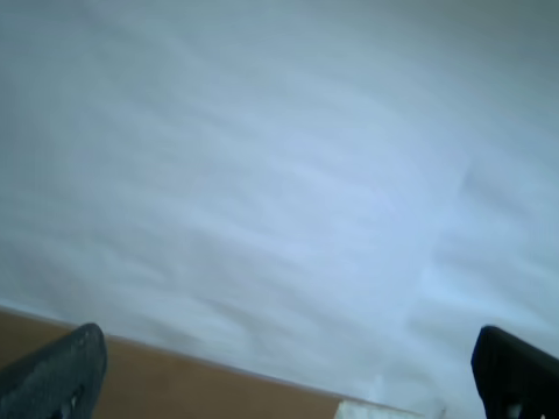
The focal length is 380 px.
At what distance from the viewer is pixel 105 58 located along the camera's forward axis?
57.1 centimetres

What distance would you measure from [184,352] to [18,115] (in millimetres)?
461

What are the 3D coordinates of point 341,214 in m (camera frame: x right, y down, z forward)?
(0.103, 0.009, 0.619)

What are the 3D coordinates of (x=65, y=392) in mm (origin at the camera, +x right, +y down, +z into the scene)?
(-48, 42, 85)

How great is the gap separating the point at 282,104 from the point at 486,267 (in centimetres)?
44.4

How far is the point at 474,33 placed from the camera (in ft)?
1.905

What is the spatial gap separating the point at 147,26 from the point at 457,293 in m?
0.665

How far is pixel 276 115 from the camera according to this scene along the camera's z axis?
1.941ft

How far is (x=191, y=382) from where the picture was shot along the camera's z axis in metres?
0.599

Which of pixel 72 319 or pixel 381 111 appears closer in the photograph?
pixel 381 111

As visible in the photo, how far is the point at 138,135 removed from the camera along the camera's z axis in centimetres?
59.0

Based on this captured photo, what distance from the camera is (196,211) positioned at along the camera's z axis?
24.05 inches

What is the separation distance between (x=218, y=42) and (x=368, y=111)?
0.254m

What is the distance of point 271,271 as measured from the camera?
2.070ft

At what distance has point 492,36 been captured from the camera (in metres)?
0.582

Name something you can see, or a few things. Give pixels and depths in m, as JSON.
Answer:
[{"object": "pale wall", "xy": [295, 139], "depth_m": 0.598}]
